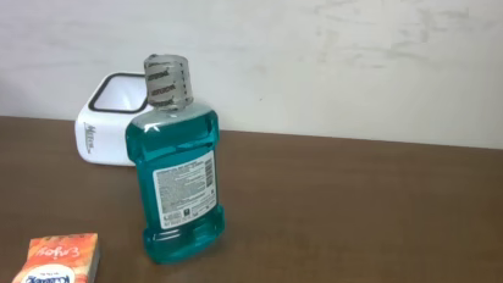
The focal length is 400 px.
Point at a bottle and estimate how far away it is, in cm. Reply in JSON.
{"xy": [172, 134], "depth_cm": 30.5}
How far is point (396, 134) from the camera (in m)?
0.640
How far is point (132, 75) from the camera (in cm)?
55.5
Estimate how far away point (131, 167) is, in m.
0.507
